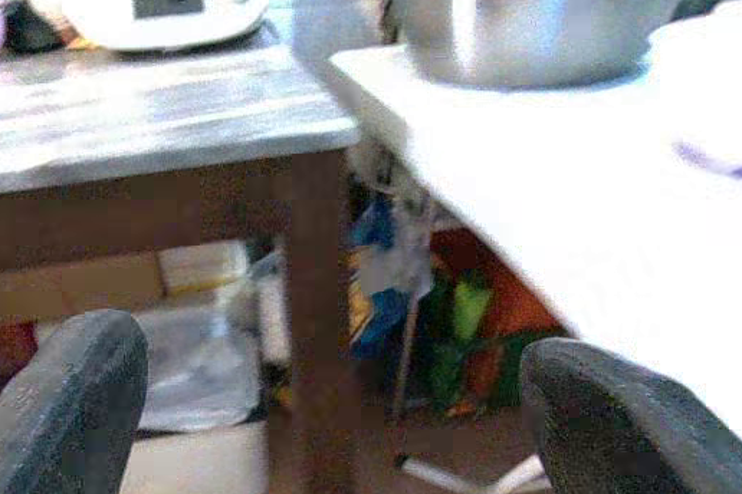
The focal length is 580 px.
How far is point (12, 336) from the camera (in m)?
1.06
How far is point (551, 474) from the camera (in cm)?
9.3
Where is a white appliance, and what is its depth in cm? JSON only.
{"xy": [124, 9], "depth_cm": 73.3}
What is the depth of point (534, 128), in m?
0.40
